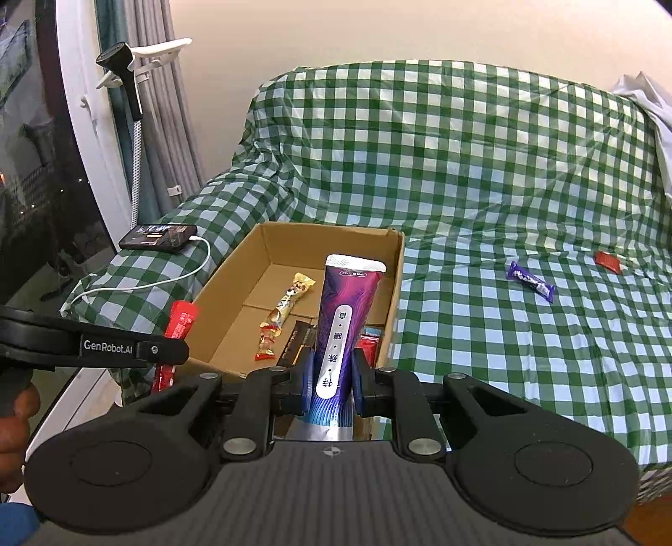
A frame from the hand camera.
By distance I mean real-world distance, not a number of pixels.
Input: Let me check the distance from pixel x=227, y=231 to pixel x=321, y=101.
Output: 43.2 cm.
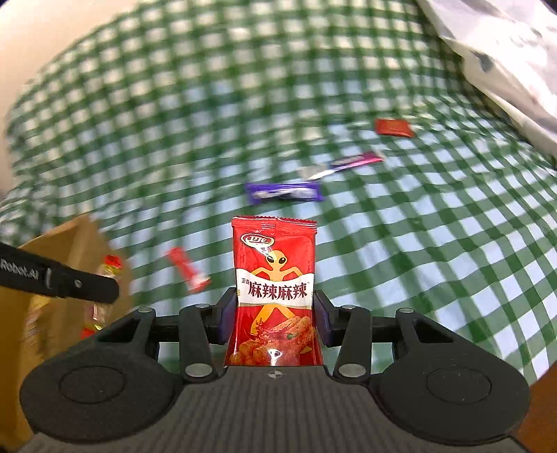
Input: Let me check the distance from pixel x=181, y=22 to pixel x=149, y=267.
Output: 50.3 cm.
